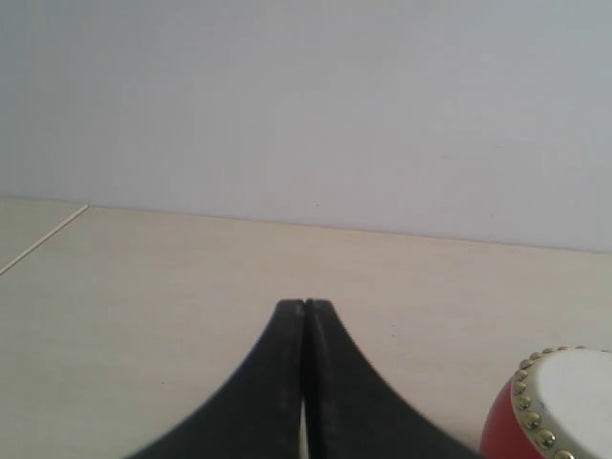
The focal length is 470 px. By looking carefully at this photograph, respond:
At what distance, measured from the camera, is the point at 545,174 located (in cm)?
62.9

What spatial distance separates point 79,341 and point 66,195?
0.351m

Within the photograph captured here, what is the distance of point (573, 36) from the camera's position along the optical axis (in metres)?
0.549

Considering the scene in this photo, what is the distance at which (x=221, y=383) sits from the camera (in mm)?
399

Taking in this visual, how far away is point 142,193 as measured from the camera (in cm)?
70.1

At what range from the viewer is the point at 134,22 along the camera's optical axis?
584 mm

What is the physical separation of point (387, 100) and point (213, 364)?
37.9 cm

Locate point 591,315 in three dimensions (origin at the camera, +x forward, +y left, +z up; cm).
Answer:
(52.8, -31.9, -11.9)

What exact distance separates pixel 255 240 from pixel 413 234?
23.0cm

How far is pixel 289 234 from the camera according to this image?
2.195 feet

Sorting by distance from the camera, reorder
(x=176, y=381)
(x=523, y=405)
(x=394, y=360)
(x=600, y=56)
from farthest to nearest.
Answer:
(x=600, y=56) > (x=394, y=360) > (x=176, y=381) > (x=523, y=405)

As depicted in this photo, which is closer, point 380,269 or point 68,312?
point 68,312

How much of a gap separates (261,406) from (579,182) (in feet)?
2.211

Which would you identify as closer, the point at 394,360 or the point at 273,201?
the point at 394,360

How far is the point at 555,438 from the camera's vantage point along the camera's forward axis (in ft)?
0.416

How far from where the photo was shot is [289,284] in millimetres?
547

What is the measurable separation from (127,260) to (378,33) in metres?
0.408

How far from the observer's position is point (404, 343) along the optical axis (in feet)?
1.511

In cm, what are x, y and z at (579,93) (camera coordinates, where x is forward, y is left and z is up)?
(57.8, -33.5, 14.0)

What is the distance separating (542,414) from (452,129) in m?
0.518

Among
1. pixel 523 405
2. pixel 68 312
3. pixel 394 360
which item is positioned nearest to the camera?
pixel 523 405

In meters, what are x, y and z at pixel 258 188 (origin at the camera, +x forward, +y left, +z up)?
(0.678, 0.066, 0.028)

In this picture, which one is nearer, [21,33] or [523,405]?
[523,405]
